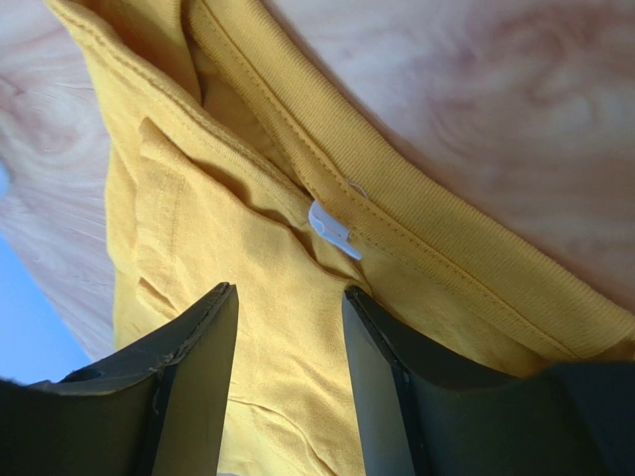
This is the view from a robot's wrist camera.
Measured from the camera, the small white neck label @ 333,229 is 123mm away.
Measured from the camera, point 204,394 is 97mm away.
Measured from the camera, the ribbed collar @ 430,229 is 111mm away.
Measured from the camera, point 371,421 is 100mm away.
